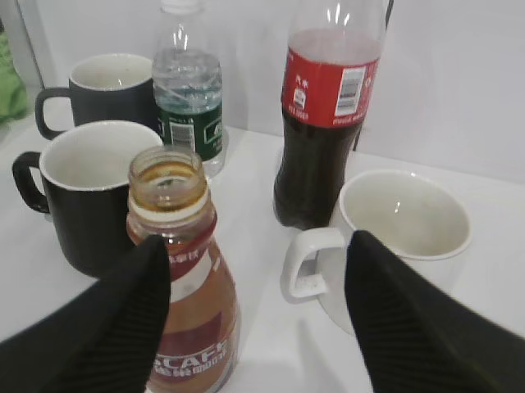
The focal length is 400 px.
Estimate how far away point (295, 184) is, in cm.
29.6
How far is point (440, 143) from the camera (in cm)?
38.7
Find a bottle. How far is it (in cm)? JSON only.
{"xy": [336, 34], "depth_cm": 23.7}
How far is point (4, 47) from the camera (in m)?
0.409
